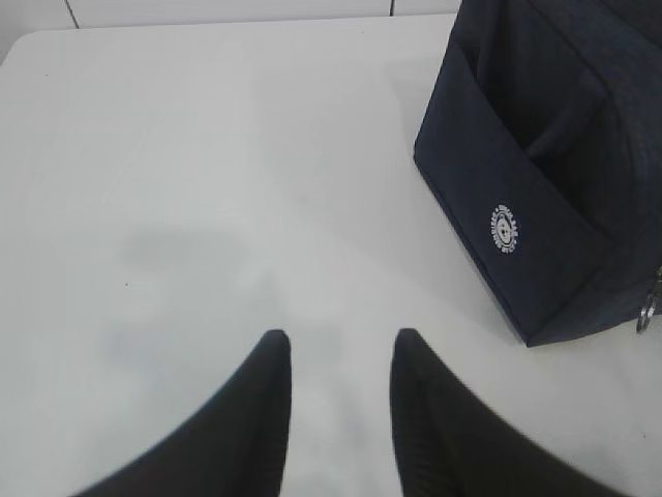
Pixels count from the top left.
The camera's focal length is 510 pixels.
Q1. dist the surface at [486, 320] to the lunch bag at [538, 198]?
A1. About 107 mm apart.

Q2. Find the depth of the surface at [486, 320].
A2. It's roughly 357 mm from the lens.

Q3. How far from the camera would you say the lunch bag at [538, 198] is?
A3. Its depth is about 286 mm.

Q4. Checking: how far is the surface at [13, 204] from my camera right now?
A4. About 399 mm from the camera.

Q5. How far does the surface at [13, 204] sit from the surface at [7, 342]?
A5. 123 mm or so.

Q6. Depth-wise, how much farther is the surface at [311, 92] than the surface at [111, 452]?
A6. Just about 219 mm.

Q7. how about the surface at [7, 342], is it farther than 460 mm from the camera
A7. No.

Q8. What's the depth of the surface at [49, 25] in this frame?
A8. The surface at [49, 25] sits about 556 mm away.

